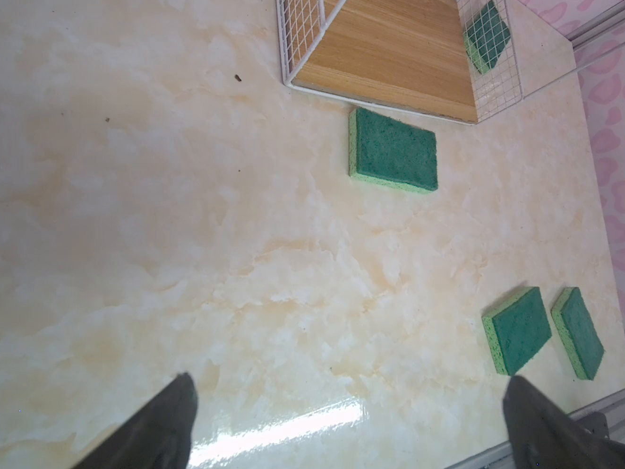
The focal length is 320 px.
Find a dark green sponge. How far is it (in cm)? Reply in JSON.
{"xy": [392, 148], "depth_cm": 35.1}
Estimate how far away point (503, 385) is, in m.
0.406
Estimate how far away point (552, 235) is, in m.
0.545
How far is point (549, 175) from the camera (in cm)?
57.8
